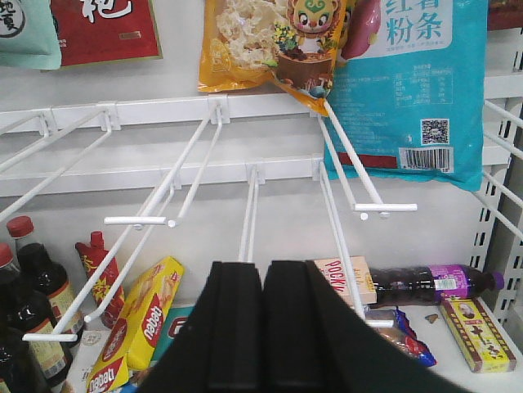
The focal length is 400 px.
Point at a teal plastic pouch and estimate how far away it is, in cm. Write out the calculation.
Location: (405, 100)
Edges: (333, 90), (482, 95)
Size in pixels = sqrt((482 - 333)^2 + (95 - 90)^2) = 149 px
Physical size: about 15.6 cm
Depth = focal length * physical size / size in pixels = 400 * 15.6 / 149 = 41.9 cm
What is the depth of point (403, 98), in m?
0.440
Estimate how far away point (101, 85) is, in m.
0.542
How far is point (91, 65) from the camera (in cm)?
53.0
